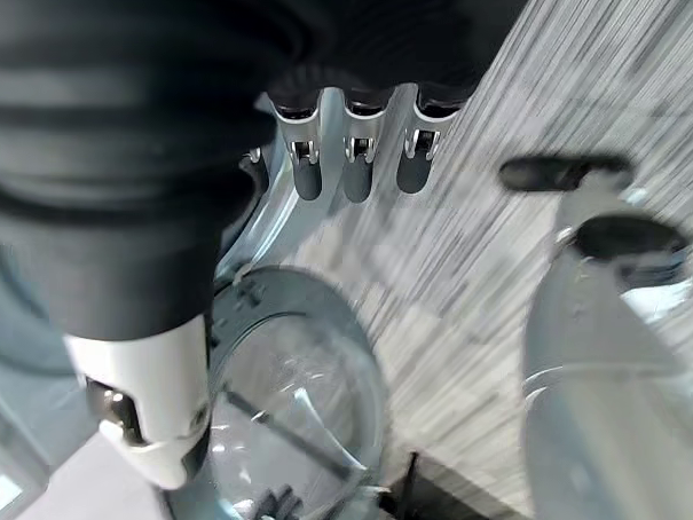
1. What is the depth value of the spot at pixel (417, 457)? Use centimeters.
It's 113.7 cm away.
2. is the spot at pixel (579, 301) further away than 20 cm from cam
yep
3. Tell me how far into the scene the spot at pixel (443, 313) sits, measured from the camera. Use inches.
Depth: 32.4 in.
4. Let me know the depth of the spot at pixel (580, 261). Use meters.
I'd say 0.326 m.
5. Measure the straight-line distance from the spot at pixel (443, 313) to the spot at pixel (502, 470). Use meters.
Roughly 0.532 m in a straight line.
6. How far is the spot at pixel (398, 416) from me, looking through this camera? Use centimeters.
Close to 108.0 cm.
